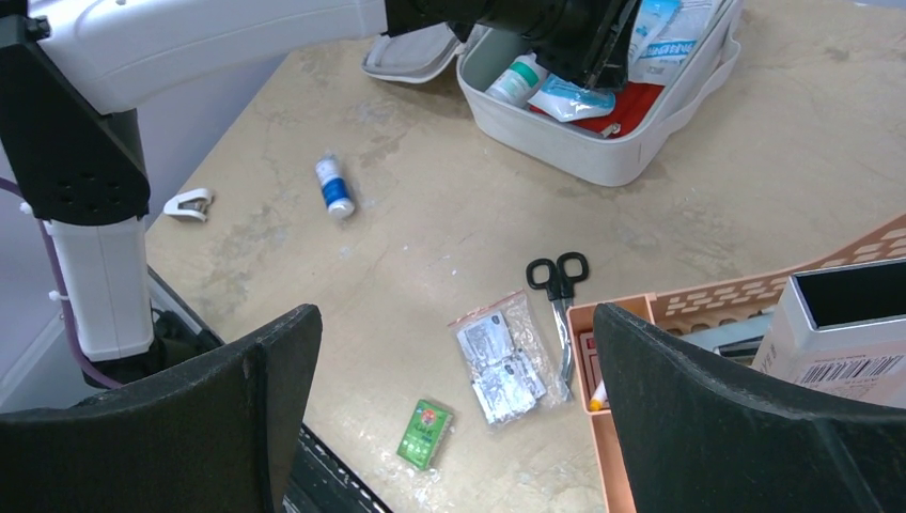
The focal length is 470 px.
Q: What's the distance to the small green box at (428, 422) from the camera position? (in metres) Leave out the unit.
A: 0.450
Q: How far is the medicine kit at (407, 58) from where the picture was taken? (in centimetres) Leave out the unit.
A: 57.6
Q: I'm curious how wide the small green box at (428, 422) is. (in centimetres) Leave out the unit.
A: 3.6
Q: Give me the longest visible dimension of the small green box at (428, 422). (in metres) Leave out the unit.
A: 0.058
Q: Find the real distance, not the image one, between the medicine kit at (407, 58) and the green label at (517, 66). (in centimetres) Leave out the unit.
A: 14.3
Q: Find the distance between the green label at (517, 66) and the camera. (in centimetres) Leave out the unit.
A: 52.8
